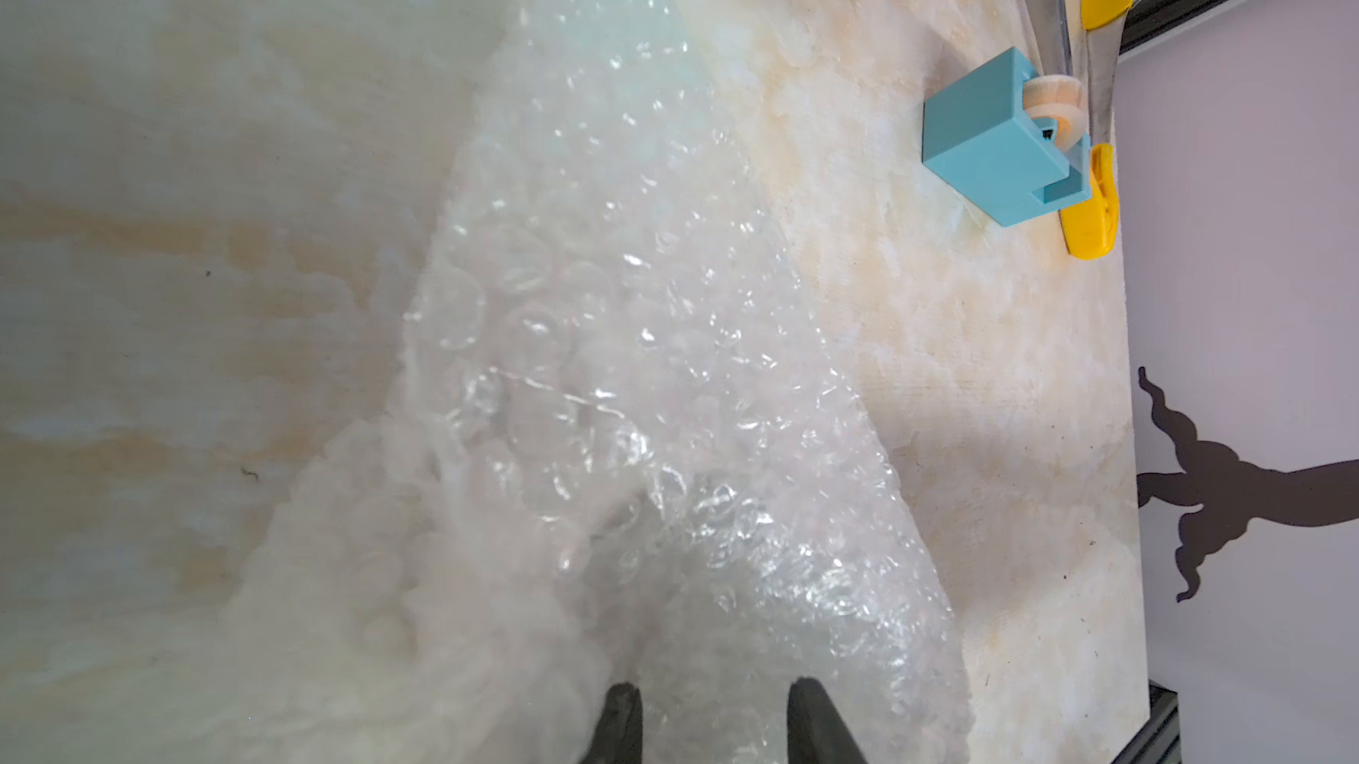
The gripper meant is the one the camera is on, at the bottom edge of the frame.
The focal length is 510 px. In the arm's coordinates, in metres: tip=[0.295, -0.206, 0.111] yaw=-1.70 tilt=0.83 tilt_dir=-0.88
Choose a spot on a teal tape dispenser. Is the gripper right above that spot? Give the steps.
Teal tape dispenser: at (990, 150)
Where the gripper would land: (534, 615)
Offset right in the image ≈ 0.256 m
Offset up in the image ≈ 0.228 m
Image right, in the arm's axes = (cos(yaw), sin(yaw)) = (cos(-1.70), sin(-1.70)) = (-0.129, -0.992)
Image up, in the arm's axes = (-sin(yaw), cos(yaw)) = (0.992, -0.129)
Move = offset right × image right + offset up × image up = 0.256 × (-0.129, -0.992) + 0.228 × (0.992, -0.129) = (0.193, -0.283) m
Target = tip + move = (0.295, -0.206) + (0.193, -0.283) = (0.488, -0.489) m
Length of the move = √(0.193² + (-0.283)²) = 0.343 m
Lined up (within 0.02 m)? 0.343 ≥ 0.02, so no
